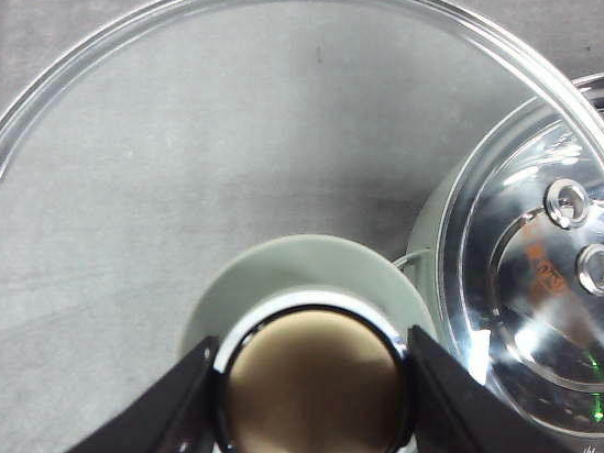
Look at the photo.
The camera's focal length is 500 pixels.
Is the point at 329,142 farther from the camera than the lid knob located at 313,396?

Yes.

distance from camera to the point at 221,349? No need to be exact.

90 mm.

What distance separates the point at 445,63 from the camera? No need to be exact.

447 mm.

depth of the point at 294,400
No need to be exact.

82 mm.

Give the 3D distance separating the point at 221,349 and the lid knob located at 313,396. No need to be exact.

19 mm.

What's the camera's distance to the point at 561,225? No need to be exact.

331 mm.

